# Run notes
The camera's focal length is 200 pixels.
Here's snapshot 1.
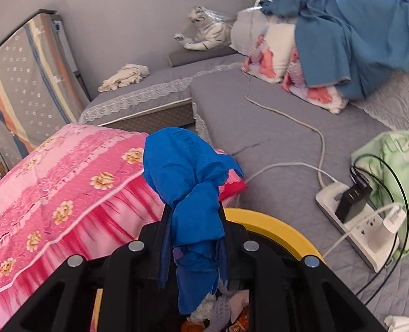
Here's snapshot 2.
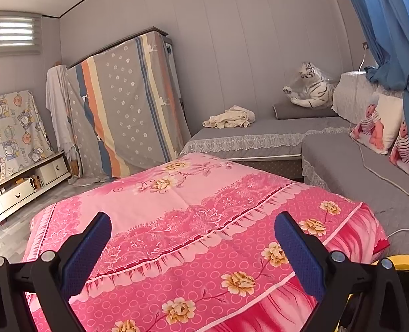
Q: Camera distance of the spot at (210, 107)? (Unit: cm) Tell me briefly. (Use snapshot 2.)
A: It's roughly 240.8 centimeters from the lens.
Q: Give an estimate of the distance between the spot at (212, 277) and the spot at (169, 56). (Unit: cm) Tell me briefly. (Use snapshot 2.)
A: Straight line: 234.2 centimeters.
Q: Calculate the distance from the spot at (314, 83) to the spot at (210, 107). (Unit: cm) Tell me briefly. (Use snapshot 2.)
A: Around 128.1 centimeters.
